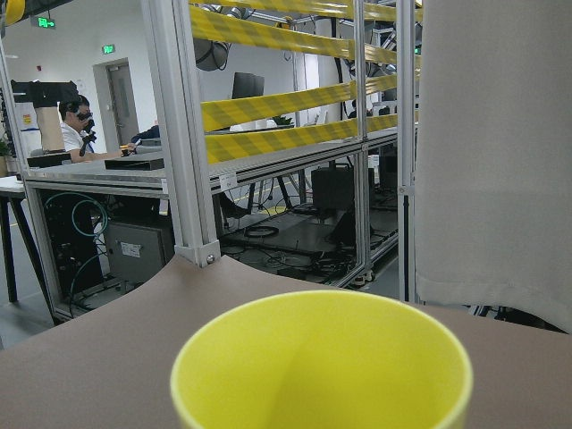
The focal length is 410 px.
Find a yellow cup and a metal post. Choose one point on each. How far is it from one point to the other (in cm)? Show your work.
Yellow cup: at (315, 359), depth ~ 16.1 cm
Metal post: at (170, 35), depth ~ 39.0 cm
Offset across the image ~ 25.6 cm
Depth offset = 39.0 - 16.1 = 22.9 cm
Total distance = sqrt(offset across the image**2 + depth offset**2) = sqrt(25.6**2 + 22.9**2) = 34.3 cm
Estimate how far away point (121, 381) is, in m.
0.276
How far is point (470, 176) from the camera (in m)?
0.822
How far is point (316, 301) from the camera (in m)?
0.159
